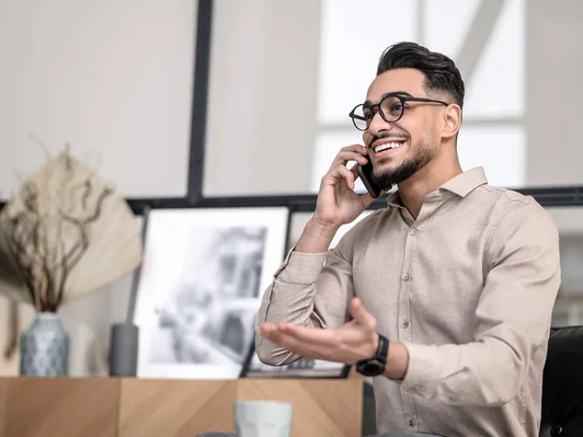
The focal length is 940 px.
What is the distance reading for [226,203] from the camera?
145 inches

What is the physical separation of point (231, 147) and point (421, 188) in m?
1.57

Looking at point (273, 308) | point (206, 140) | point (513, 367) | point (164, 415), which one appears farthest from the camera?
point (206, 140)

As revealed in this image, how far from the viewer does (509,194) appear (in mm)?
2138

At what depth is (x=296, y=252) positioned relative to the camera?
221cm

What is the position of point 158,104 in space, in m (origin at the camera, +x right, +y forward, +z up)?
(-0.54, 3.80, 0.46)

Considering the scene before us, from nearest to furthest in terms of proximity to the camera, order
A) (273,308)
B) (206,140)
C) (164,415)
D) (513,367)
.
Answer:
(513,367), (273,308), (164,415), (206,140)

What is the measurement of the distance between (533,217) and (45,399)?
1.92m

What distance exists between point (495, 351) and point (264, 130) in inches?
81.4

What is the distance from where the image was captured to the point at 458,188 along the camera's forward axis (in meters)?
2.17

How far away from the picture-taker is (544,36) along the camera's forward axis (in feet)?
11.3

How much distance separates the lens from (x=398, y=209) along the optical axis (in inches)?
91.2

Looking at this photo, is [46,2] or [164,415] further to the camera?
[46,2]

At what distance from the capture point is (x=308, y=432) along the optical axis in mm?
2942

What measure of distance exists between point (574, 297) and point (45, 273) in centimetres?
194

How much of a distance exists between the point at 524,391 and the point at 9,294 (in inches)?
92.8

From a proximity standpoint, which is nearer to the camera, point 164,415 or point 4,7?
point 164,415

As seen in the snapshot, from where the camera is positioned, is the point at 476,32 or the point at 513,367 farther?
the point at 476,32

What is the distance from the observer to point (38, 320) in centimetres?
347

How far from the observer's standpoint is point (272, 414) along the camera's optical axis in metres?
1.36

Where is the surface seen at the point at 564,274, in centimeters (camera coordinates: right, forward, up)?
(96, 329, -20)

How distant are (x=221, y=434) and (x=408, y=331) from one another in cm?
56

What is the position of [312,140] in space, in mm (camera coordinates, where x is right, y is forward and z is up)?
(82, 3625, 300)
